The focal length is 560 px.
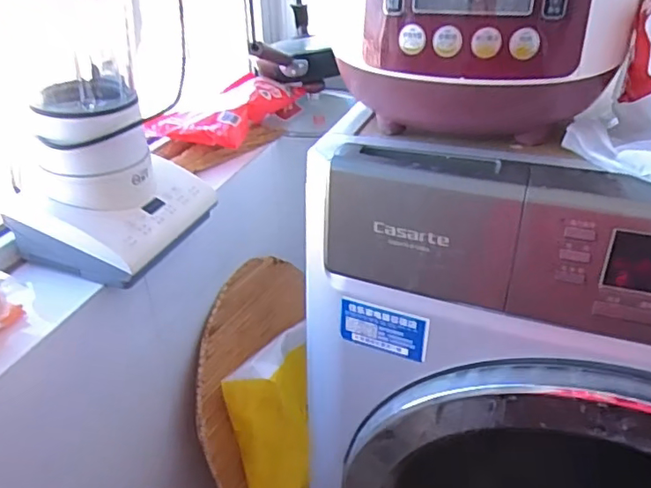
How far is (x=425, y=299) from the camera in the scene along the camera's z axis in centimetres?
49.2

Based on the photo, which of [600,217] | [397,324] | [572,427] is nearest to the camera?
[600,217]

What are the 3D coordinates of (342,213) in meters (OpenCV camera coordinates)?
(0.015, -0.027, 0.490)

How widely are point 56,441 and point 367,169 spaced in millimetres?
646

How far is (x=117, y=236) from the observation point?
715 millimetres

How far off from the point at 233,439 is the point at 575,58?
0.821 meters

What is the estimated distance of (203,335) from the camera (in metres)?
1.002

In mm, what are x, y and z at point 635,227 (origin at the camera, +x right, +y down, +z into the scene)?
(218, -11, 398)

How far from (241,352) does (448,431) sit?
521mm

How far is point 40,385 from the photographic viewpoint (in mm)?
721

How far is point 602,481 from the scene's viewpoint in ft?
3.454

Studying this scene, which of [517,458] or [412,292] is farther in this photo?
[517,458]

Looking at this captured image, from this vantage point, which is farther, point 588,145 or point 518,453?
point 518,453

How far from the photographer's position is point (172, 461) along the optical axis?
107.7 cm

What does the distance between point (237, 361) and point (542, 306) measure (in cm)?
69.3

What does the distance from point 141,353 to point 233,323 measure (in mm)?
195

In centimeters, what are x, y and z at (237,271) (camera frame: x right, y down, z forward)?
(-17.3, 5.4, 109.2)

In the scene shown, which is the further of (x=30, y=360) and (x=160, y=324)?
(x=160, y=324)

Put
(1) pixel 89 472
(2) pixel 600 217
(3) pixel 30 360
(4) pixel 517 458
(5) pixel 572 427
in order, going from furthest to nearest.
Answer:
1. (4) pixel 517 458
2. (1) pixel 89 472
3. (3) pixel 30 360
4. (5) pixel 572 427
5. (2) pixel 600 217

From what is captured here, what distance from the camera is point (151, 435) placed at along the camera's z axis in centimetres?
101.0

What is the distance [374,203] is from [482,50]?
0.472 feet

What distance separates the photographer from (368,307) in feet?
1.723

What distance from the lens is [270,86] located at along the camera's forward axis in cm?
120.0
